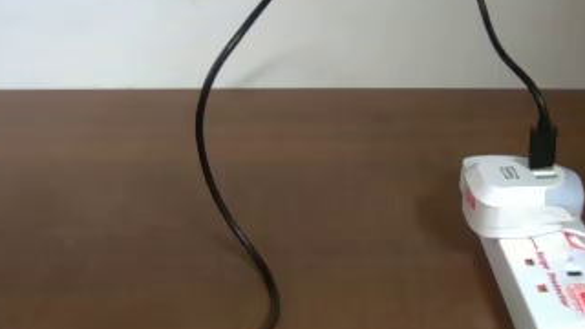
The point at column 247, row 313 is at a depth of 341 millimetres.
Measured from the camera, the point at column 362, row 254 is 383 millimetres away.
The point at column 326, row 317 sits 337 millimetres from the camera.
Of the point at column 375, row 61 and the point at column 130, row 212, the shallower in depth is the point at column 130, row 212.
